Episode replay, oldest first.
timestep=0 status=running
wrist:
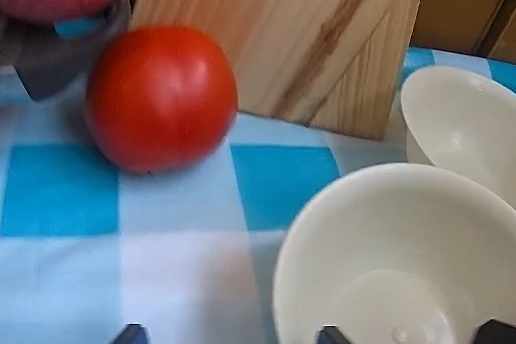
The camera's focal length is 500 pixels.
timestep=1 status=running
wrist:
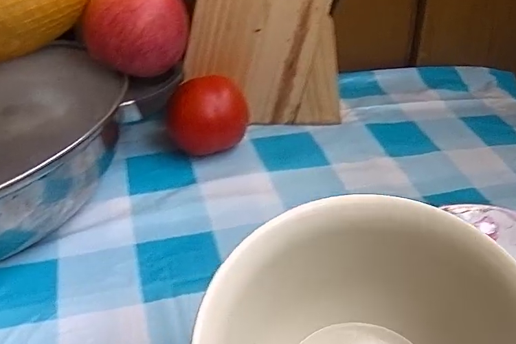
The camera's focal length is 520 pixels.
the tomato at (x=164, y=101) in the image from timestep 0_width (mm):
66
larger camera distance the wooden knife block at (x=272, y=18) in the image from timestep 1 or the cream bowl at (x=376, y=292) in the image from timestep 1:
wooden knife block
